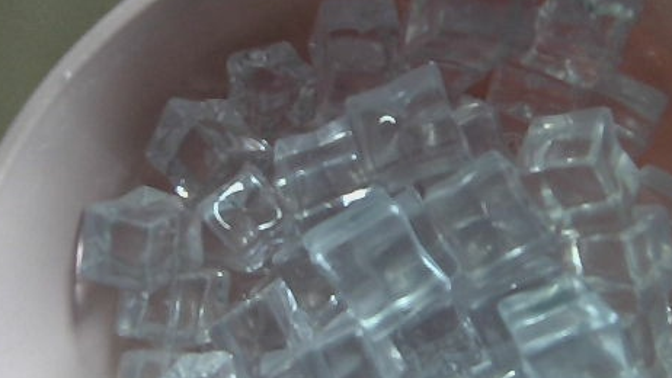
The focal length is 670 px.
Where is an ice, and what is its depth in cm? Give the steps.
Pixel: (271, 83)
Opposite edges: (263, 47), (283, 133)
Apparent span = √((283 - 263)² + (133 - 47)²) = 88 px
Physical span ≈ 2.3 cm
Distance from the camera = focal length × physical span / apparent span = 670 × 2.3 / 88 = 17.5 cm
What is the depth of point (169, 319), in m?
0.18
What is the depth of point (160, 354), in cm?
18.0
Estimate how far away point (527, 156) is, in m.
0.17
